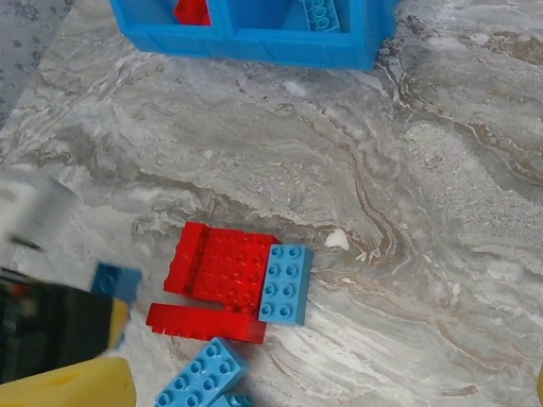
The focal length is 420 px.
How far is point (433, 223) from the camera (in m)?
0.335
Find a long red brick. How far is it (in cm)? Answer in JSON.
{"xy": [202, 321], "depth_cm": 33.0}
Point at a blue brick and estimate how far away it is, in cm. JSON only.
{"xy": [285, 283], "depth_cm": 33.3}
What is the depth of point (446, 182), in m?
0.346
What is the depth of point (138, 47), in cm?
49.2
